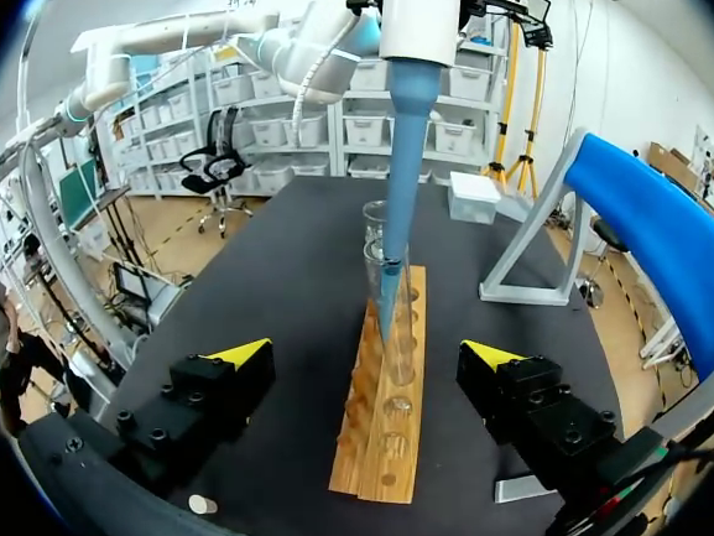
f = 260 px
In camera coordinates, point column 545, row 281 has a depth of 0.37 m.
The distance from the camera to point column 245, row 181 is 2.15 m.
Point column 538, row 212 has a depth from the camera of 0.25 m.
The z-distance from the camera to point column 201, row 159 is 2.06 m.
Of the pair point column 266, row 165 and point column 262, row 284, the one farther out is point column 266, row 165.
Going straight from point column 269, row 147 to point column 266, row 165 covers 0.22 m.
